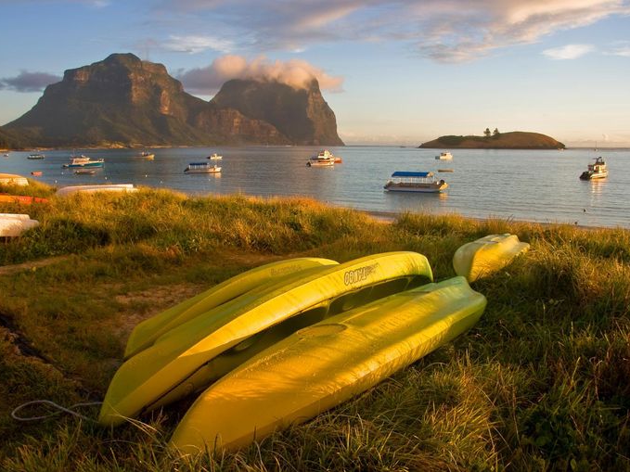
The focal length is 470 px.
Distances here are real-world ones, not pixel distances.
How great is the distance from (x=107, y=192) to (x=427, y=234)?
1113 centimetres

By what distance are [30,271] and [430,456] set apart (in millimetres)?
6747

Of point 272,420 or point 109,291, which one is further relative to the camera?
point 109,291

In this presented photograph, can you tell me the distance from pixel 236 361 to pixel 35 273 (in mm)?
4982

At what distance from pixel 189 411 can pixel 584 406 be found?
2486mm

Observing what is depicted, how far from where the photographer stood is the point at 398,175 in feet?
148

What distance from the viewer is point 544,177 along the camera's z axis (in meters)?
61.4

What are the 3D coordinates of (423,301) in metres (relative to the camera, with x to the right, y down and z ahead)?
(0.97, 0.59, 4.21)

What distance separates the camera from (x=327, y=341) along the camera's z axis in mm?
3306

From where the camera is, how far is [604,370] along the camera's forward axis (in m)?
3.42

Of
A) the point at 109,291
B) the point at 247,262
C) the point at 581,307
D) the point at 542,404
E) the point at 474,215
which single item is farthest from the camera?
the point at 474,215

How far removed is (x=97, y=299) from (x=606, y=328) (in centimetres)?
566

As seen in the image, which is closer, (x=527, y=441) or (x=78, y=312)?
(x=527, y=441)

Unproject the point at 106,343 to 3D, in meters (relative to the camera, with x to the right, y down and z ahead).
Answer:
(-2.06, 1.06, 4.55)

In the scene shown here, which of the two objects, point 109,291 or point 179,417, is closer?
point 179,417

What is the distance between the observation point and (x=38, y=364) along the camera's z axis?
398 cm

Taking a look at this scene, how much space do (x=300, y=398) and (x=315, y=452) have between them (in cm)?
39

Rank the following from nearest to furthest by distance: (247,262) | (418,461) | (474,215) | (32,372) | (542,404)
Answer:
(418,461) → (542,404) → (32,372) → (247,262) → (474,215)

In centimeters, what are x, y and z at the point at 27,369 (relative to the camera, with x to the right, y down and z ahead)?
(-243, 113, 388)

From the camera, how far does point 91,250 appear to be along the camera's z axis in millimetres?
8142

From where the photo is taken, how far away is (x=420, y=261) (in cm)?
533

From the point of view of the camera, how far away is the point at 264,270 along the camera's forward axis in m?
4.98

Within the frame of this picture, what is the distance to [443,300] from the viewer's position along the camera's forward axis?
4.34m
